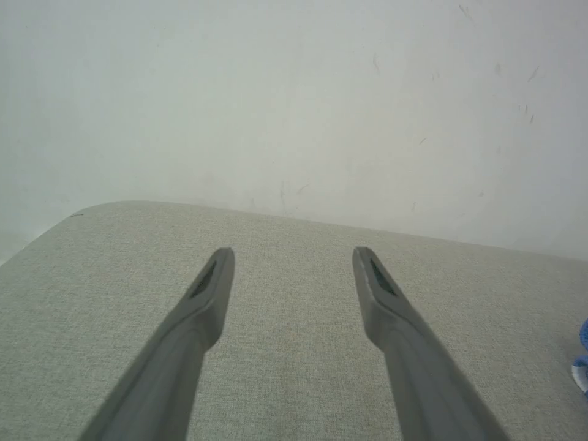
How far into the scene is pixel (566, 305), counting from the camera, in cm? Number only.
33.1
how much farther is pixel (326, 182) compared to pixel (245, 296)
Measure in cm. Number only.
29.7
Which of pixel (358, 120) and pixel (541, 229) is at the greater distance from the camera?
pixel (541, 229)
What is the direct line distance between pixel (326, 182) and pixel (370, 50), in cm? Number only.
23.3
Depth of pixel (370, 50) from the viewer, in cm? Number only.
46.4
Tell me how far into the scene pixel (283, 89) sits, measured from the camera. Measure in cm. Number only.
49.7
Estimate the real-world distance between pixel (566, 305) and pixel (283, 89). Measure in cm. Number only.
48.6
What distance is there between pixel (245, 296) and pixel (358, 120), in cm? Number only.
37.2
